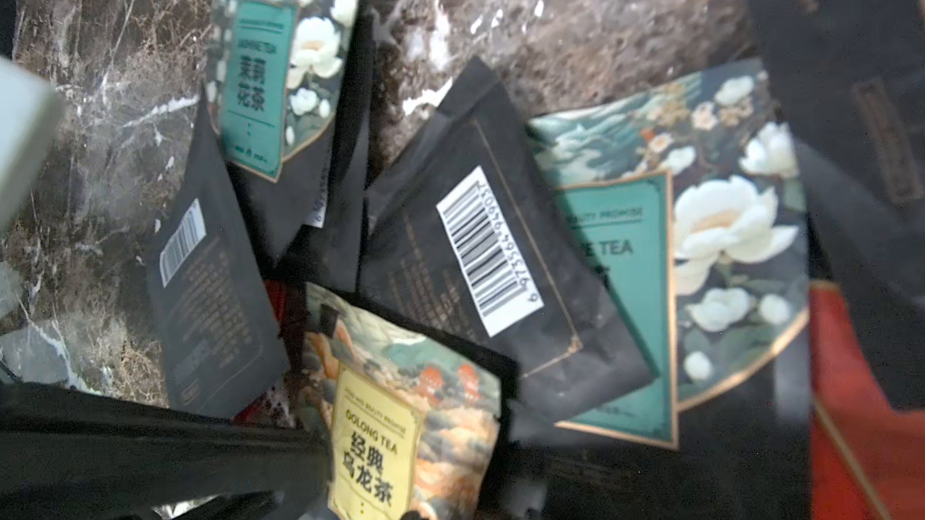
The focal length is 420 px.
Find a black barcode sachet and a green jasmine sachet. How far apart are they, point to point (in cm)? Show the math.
Black barcode sachet: pixel (488, 263), depth ≈ 10.0 cm
Green jasmine sachet: pixel (682, 263), depth ≈ 8.4 cm
Difference in the image plane ≈ 3.7 cm
Depth difference = 10.0 - 8.4 = 1.6 cm
Straight-line distance = sqrt(difference in the image plane^2 + depth difference^2) = sqrt(3.7^2 + 1.6^2) = 4.0 cm
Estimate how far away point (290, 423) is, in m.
0.15
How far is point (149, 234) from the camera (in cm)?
21.9
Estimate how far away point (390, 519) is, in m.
0.11
